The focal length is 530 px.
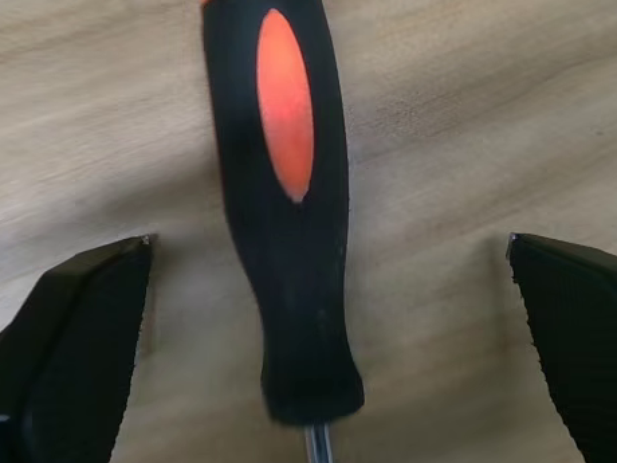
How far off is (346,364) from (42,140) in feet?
0.24

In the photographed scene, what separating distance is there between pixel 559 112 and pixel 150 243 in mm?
90

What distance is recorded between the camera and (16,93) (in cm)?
10.4

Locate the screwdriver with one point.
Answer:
(278, 201)

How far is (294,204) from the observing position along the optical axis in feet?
0.31

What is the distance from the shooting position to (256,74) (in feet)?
0.30

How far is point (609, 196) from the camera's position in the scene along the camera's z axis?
0.376ft

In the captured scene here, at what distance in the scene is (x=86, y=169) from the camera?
10.5 cm

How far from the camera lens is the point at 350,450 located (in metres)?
0.11

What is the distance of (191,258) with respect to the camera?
4.21 inches

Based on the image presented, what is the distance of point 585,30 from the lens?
0.374 feet

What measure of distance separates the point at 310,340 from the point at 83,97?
66mm

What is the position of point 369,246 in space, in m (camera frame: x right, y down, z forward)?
(0.013, 0.003, 0.111)

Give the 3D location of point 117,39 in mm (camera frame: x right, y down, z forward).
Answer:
(-39, -39, 105)

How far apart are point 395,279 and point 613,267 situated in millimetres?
43
